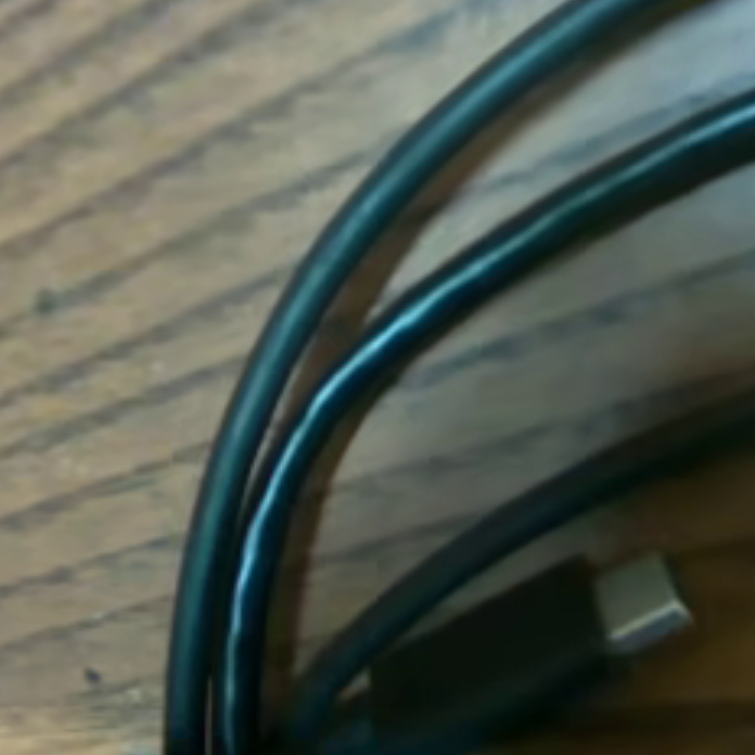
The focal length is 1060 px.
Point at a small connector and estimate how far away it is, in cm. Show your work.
Pixel: (532, 649)
Endpoints: (368, 738), (669, 576)
Apparent size = √((669 − 368)² + (738 − 576)²) = 342 px
Real size ≈ 3.1 cm
Distance from the camera = focal length × real size ÷ apparent size = 1060 × 3.1 ÷ 342 = 9.6 cm
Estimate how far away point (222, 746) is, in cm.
10.4
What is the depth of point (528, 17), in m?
0.09
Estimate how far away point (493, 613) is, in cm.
9.5
